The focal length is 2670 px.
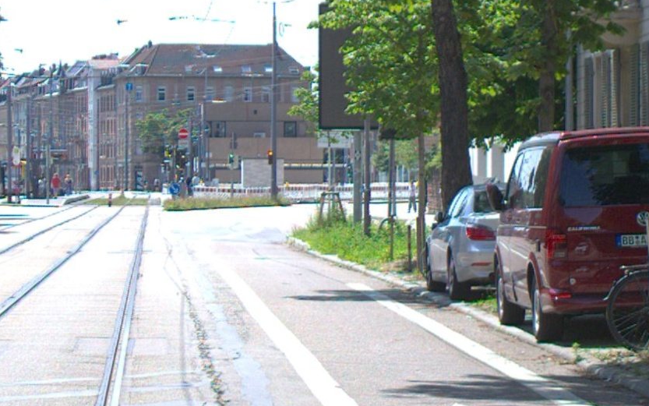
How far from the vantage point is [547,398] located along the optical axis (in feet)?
65.5

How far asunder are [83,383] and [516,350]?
713 centimetres

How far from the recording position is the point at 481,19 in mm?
45932

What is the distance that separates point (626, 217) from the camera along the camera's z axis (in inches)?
971

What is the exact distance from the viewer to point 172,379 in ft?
68.5

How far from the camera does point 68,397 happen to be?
1887cm

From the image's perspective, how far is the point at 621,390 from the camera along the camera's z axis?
2123cm

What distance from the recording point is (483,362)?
2382 centimetres

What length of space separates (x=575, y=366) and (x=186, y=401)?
609 cm

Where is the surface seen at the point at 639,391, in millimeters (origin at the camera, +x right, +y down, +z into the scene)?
(2444, 1454, 20937)

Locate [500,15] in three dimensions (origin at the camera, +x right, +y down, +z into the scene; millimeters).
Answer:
(2656, -2826, 40615)

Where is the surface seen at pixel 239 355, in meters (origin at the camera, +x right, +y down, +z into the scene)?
(-0.76, 1.36, 23.95)

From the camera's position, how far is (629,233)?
24.6 metres

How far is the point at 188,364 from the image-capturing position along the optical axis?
896 inches
